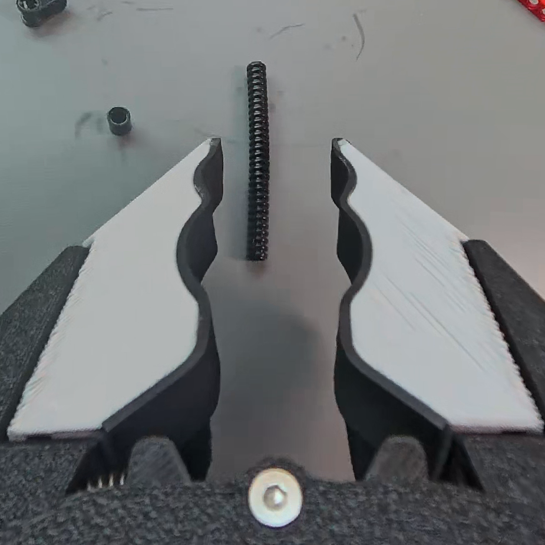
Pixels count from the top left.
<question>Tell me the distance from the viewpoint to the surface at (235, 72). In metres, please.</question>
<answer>Approx. 0.167 m</answer>
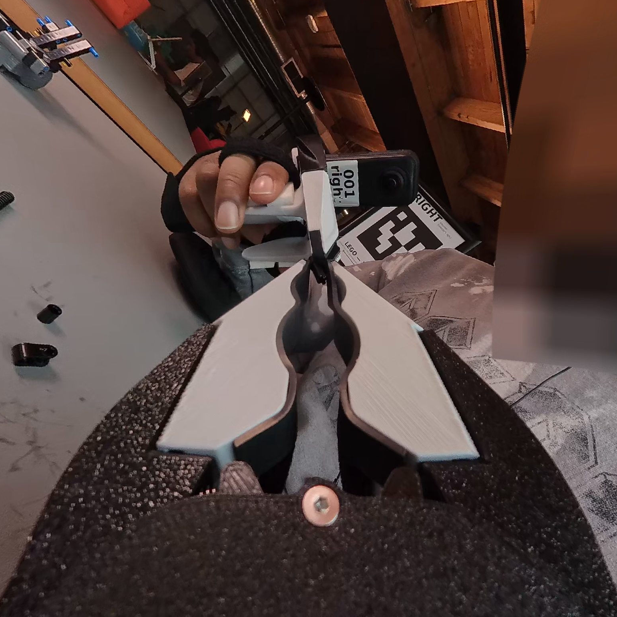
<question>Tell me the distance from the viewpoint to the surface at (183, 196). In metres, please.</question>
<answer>Approx. 0.234 m</answer>
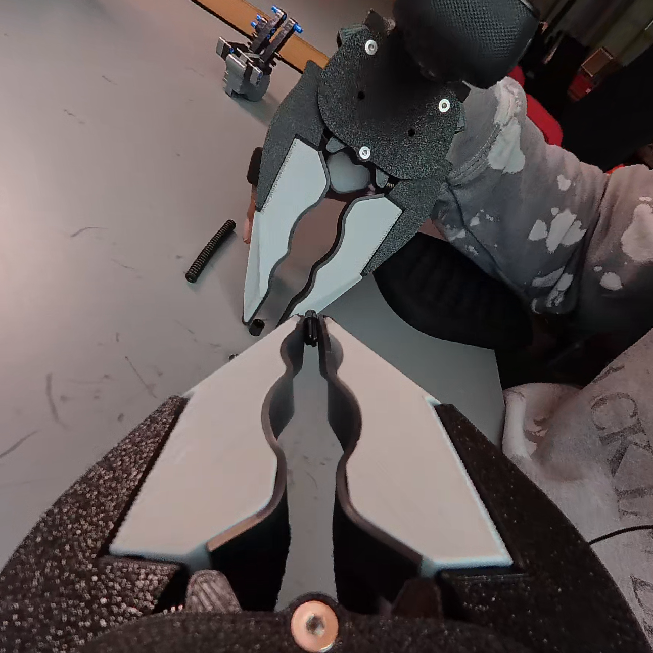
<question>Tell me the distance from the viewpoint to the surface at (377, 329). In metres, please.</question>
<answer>Approx. 0.313 m</answer>
